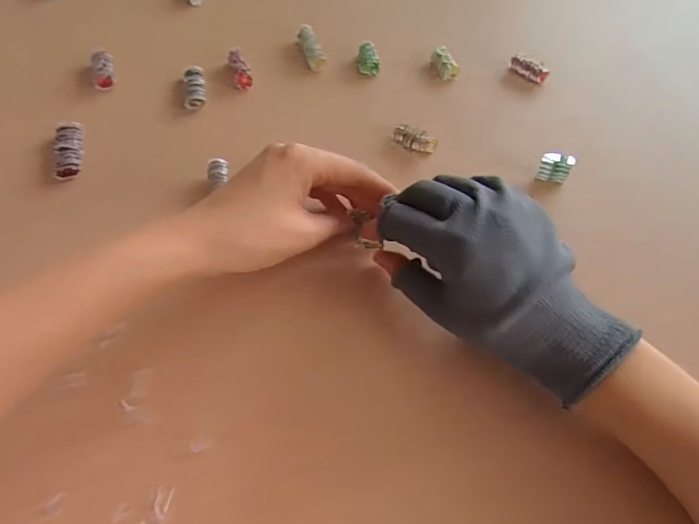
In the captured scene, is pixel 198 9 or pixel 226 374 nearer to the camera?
pixel 226 374

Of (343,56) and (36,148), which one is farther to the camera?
(343,56)

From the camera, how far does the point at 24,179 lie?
1.149 ft

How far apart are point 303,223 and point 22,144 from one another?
248mm

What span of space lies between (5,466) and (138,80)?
1.002 ft

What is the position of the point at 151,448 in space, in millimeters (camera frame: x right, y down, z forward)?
(-104, 98, 253)

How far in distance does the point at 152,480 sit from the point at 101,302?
0.315 ft

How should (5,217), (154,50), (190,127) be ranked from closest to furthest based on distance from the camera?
(5,217), (190,127), (154,50)

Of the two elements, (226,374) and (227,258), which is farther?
(226,374)

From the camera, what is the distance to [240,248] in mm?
255

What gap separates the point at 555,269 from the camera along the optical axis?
248 mm

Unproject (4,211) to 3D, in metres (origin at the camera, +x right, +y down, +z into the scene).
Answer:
(-0.241, -0.035, 0.337)

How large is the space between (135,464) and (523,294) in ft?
0.707

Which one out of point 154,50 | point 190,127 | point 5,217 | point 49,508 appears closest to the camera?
point 49,508

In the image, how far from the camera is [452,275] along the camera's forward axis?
0.817 ft

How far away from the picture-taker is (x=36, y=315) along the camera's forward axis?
0.668ft

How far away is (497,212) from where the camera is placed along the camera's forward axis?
9.79 inches

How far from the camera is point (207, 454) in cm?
25.8

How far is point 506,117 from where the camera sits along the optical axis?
418 millimetres

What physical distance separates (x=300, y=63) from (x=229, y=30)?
81 millimetres

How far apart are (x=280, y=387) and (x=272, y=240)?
9.0cm

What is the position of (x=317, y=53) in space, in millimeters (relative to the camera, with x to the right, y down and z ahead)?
(-28, -183, 423)

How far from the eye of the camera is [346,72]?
1.398ft
